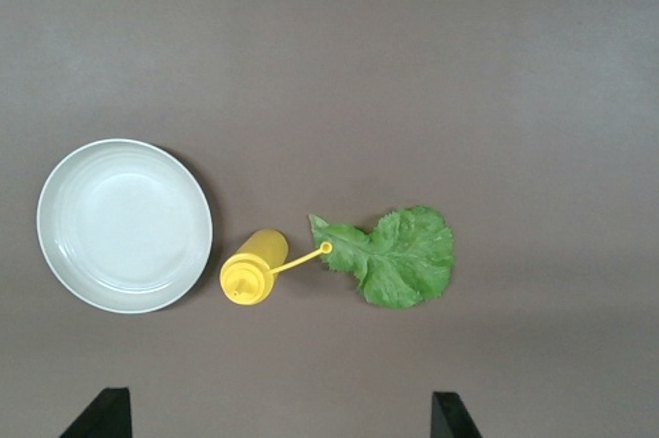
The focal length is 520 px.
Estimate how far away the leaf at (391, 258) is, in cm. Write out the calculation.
True size ~ 13.9 cm
Edges: (328, 264), (451, 253)
Apparent size = sqrt((451 - 328)**2 + (264 - 253)**2) = 123 px
Distance from the camera = focal length * true size / apparent size = 520 * 13.9 / 123 = 58.8 cm
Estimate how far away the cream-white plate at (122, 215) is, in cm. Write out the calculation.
True size ~ 19.6 cm
Edges: (37, 226), (211, 226)
Apparent size = 211 - 37 = 174 px
Distance from the camera = focal length * true size / apparent size = 520 * 19.6 / 174 = 58.6 cm
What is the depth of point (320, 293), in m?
0.600
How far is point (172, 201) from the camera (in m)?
0.582
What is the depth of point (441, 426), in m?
0.134
